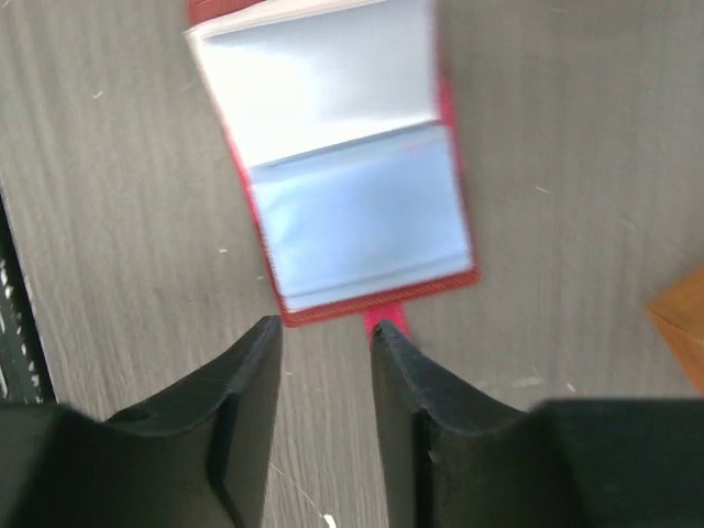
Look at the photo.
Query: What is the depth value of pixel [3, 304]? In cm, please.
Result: 24.4cm
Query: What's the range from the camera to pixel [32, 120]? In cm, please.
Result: 22.0cm
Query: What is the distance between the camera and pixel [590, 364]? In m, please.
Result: 0.263m
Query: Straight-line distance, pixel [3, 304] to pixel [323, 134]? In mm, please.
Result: 192mm
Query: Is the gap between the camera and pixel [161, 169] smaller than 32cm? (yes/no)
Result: yes
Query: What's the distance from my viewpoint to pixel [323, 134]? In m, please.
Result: 0.217m
